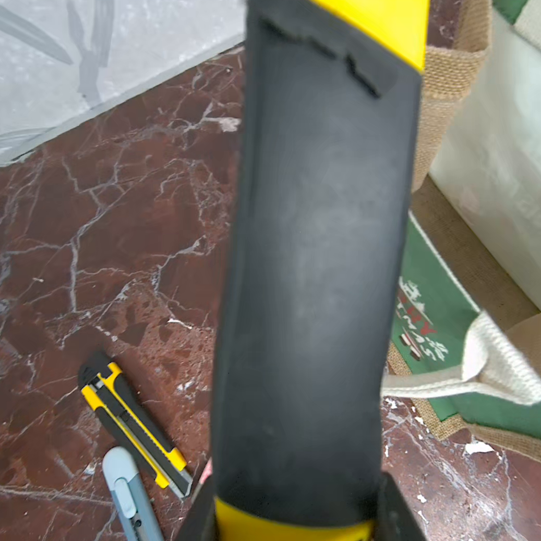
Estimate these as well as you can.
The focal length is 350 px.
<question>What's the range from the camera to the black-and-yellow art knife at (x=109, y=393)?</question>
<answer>34.4 cm</answer>
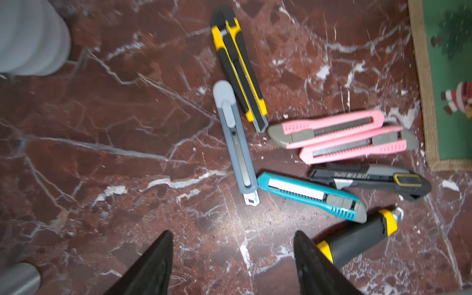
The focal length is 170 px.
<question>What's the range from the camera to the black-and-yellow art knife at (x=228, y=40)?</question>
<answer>21.4 cm</answer>
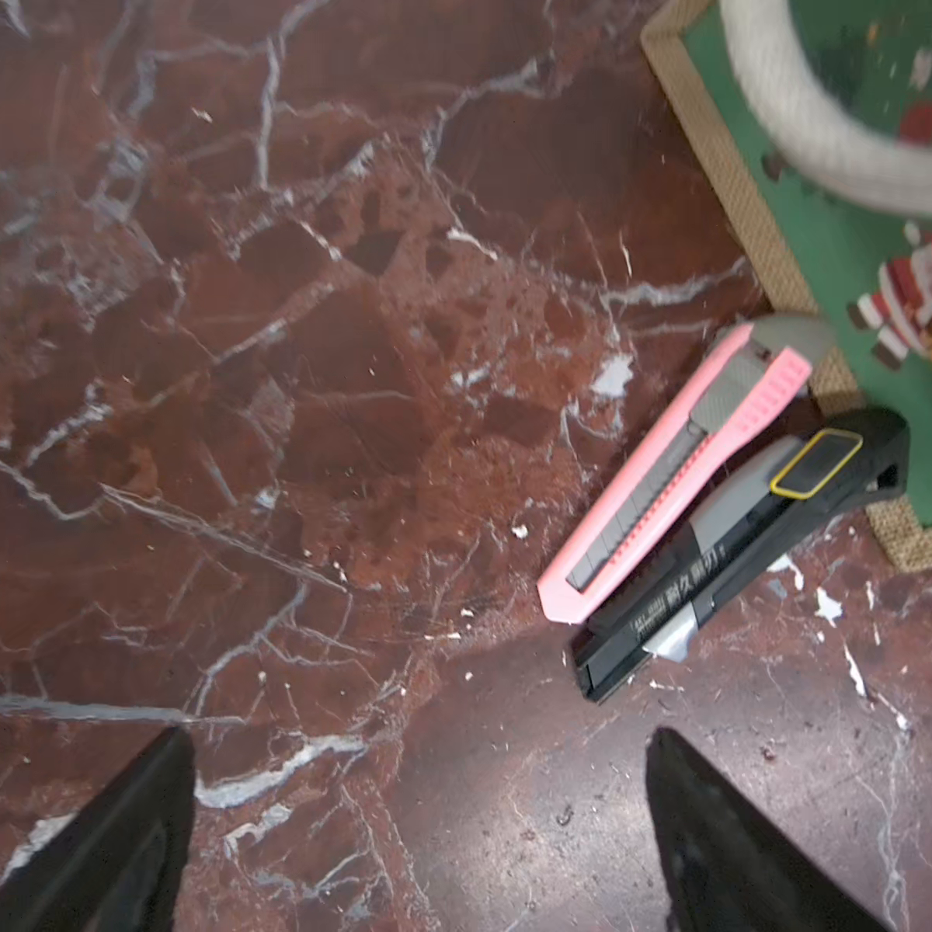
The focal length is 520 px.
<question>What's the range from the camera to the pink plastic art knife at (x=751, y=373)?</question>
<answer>21.5 cm</answer>
